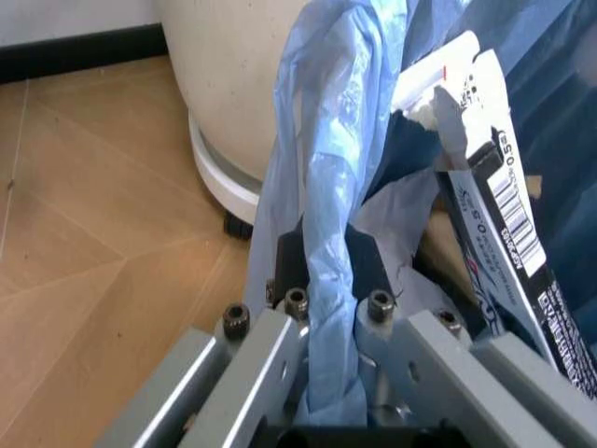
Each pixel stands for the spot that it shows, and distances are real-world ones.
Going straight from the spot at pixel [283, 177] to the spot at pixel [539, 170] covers 169mm.
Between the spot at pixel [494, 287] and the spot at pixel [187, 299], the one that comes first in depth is the spot at pixel [494, 287].
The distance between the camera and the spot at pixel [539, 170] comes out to 191mm.
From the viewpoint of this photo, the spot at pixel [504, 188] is 118mm away.
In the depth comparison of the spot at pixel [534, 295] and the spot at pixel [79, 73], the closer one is the spot at pixel [534, 295].
